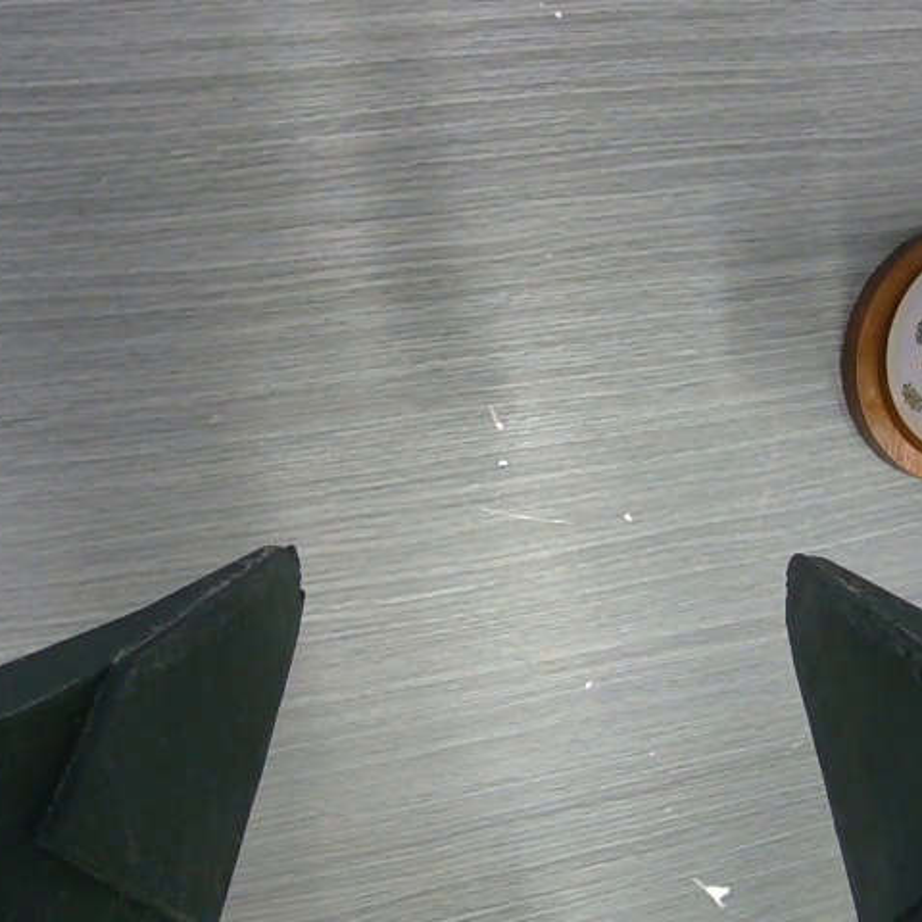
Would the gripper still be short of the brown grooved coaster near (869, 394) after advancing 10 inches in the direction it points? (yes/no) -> no
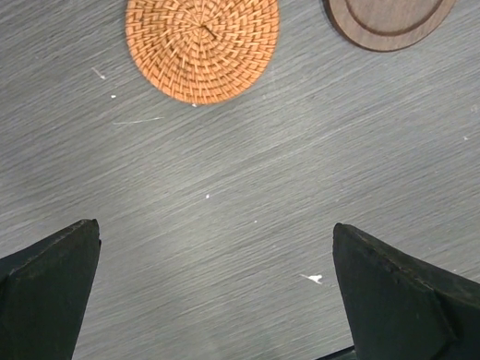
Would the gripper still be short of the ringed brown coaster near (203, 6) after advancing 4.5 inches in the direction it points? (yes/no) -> yes
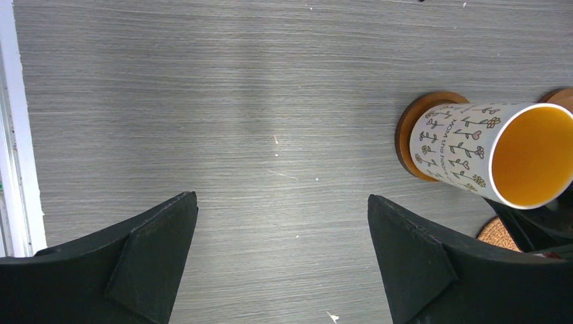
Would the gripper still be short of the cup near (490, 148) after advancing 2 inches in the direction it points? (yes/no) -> yes
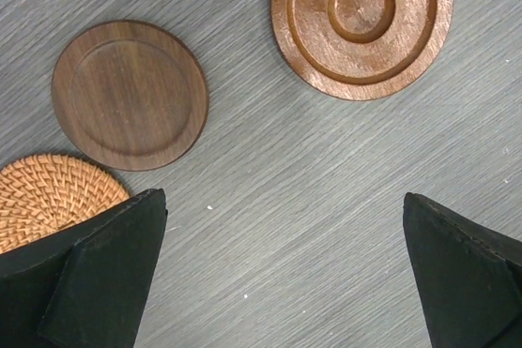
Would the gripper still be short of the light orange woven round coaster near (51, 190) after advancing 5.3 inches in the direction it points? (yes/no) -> no
